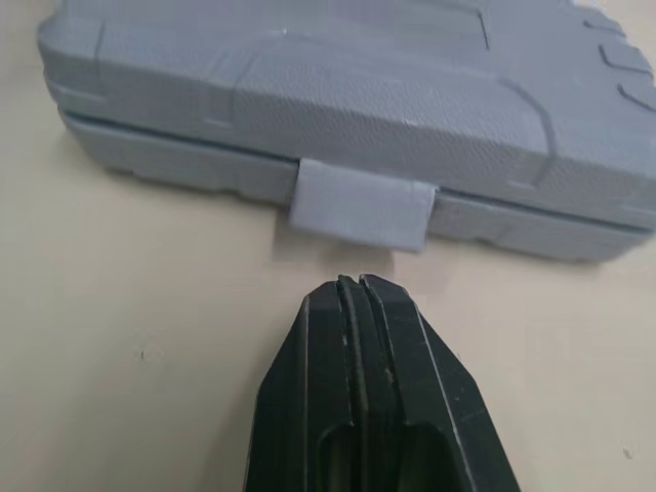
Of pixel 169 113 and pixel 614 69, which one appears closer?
pixel 169 113

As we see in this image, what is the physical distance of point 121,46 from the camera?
95 millimetres

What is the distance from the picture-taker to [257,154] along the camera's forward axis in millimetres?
109

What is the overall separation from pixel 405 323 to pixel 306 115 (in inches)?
2.15

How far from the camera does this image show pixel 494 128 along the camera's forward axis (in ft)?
0.317

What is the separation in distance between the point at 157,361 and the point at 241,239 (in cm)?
4.0

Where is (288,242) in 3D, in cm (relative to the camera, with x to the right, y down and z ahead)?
(-1.2, -0.2, 12.0)

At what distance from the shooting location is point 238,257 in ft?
0.376

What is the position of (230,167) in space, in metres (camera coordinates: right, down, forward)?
(-0.028, -0.023, 0.113)

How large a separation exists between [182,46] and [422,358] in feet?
0.295

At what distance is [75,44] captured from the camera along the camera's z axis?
0.093 m

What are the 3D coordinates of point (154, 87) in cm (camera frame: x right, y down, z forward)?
(-4.2, -3.9, 9.6)

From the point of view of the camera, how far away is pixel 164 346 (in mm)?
98

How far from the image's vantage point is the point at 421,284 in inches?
4.62

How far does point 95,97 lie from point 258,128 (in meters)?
0.042

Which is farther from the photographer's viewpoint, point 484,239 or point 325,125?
point 484,239

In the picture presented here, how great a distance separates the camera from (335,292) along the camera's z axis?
0.266 feet

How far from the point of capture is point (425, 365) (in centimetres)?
6.3

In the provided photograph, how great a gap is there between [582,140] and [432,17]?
2.17 inches

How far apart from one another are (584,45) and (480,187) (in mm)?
78

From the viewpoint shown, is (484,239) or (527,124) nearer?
(527,124)
